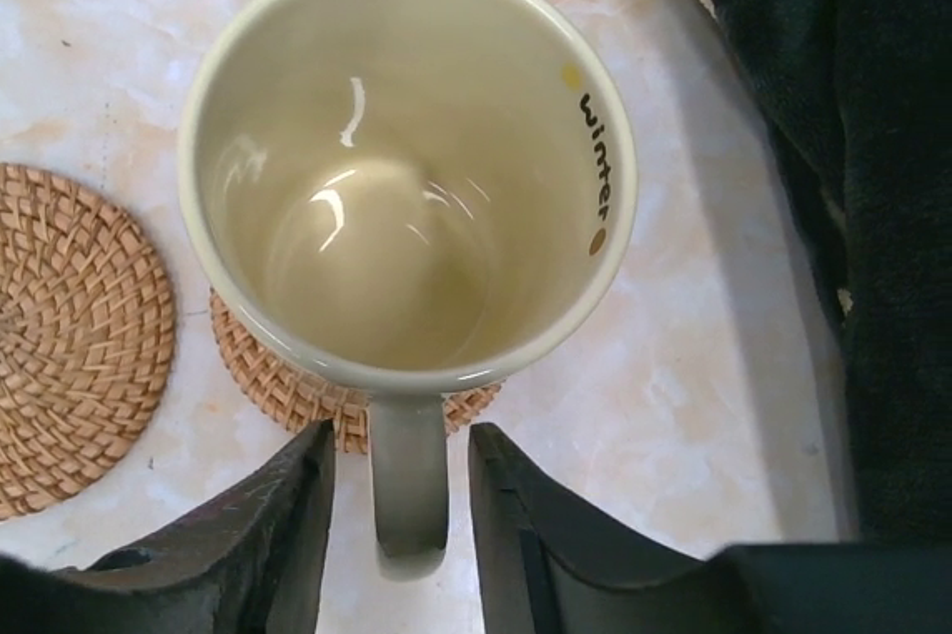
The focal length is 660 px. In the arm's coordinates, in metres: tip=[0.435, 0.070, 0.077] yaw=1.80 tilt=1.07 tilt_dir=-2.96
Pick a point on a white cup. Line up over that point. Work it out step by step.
White cup: at (410, 170)
Going straight down, the gripper lands at: (402, 439)
Gap right in the image ≈ 0.002 m
Gap up in the image ≈ 0.069 m
Image right, in the arm's axes = (cos(yaw), sin(yaw)) = (cos(1.80), sin(1.80)) = (-0.227, 0.974)
Image up, in the arm's axes = (-sin(yaw), cos(yaw)) = (-0.974, -0.227)
Move = gap right × image right + gap up × image up = 0.002 × (-0.227, 0.974) + 0.069 × (-0.974, -0.227) = (-0.068, -0.014) m
Goal = tip + move = (0.435, 0.070) + (-0.068, -0.014) = (0.367, 0.056) m
Distance to move = √((-0.068)² + (-0.014)²) = 0.069 m
Lined up already (within 0.02 m)? 0.069 ≥ 0.02, so no
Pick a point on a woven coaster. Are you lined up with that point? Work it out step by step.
Woven coaster: at (32, 320)
Going straight down, the gripper lands at: (402, 439)
Gap right in the image ≈ -0.106 m
Gap up in the image ≈ 0.037 m
Image right, in the arm's axes = (cos(yaw), sin(yaw)) = (cos(1.80), sin(1.80)) = (-0.227, 0.974)
Image up, in the arm's axes = (-sin(yaw), cos(yaw)) = (-0.974, -0.227)
Move = gap right × image right + gap up × image up = -0.106 × (-0.227, 0.974) + 0.037 × (-0.974, -0.227) = (-0.012, -0.112) m
Goal = tip + move = (0.435, 0.070) + (-0.012, -0.112) = (0.423, -0.042) m
Distance to move = √((-0.012)² + (-0.112)²) = 0.113 m
Lined up (within 0.02 m)? 0.113 ≥ 0.02, so no
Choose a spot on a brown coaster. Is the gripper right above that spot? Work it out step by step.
Brown coaster: at (292, 396)
Going straight down, the gripper lands at: (402, 439)
Gap right in the image ≈ -0.030 m
Gap up in the image ≈ 0.016 m
Image right, in the arm's axes = (cos(yaw), sin(yaw)) = (cos(1.80), sin(1.80)) = (-0.227, 0.974)
Image up, in the arm's axes = (-sin(yaw), cos(yaw)) = (-0.974, -0.227)
Move = gap right × image right + gap up × image up = -0.030 × (-0.227, 0.974) + 0.016 × (-0.974, -0.227) = (-0.009, -0.033) m
Goal = tip + move = (0.435, 0.070) + (-0.009, -0.033) = (0.426, 0.037) m
Distance to move = √((-0.009)² + (-0.033)²) = 0.034 m
Lined up (within 0.02 m)? 0.034 ≥ 0.02, so no
